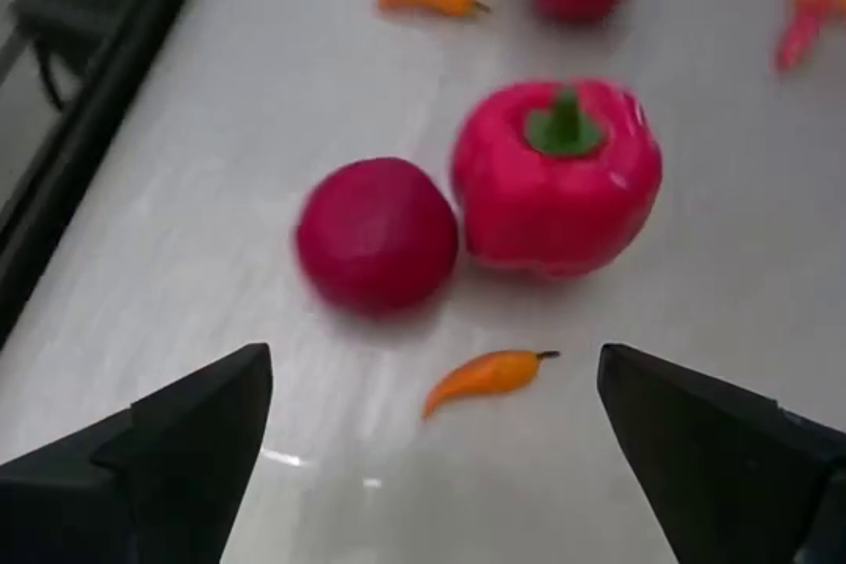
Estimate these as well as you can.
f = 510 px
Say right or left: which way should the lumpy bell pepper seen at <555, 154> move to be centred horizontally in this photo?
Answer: left
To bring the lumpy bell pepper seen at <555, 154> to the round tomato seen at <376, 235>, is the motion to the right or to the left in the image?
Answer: left
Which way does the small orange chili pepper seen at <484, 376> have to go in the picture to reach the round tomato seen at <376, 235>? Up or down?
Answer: up
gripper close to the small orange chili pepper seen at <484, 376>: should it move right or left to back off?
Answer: left
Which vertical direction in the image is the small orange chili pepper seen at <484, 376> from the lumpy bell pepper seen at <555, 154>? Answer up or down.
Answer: down
